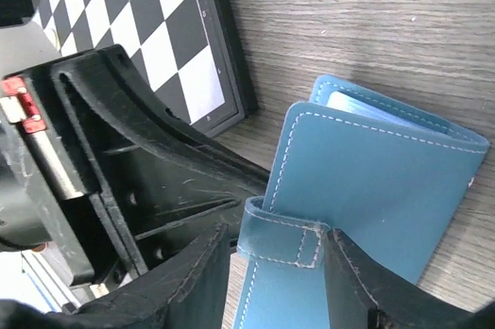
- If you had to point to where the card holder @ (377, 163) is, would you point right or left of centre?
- Right
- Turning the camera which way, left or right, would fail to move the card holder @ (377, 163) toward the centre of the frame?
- Left
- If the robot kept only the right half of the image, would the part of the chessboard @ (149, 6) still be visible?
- No
